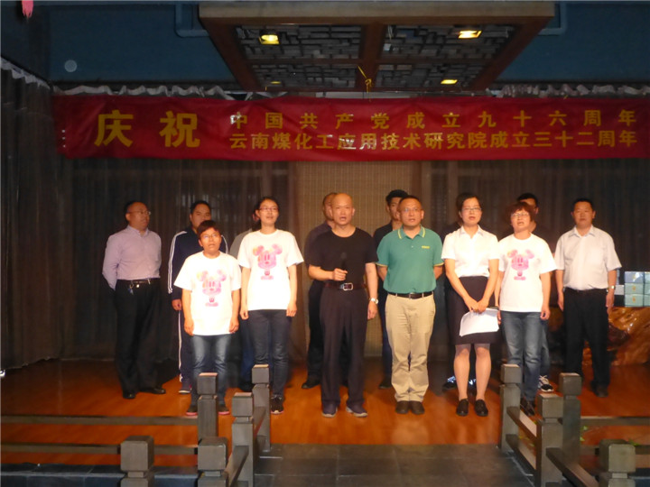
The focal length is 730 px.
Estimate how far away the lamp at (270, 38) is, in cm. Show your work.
Endpoints: (258, 38), (279, 38)
Physical size ~ 16.7 cm
Apparent size = 279 - 258 = 21 px
Depth = focal length * physical size / apparent size = 730 * 16.7 / 21 = 580.5 cm
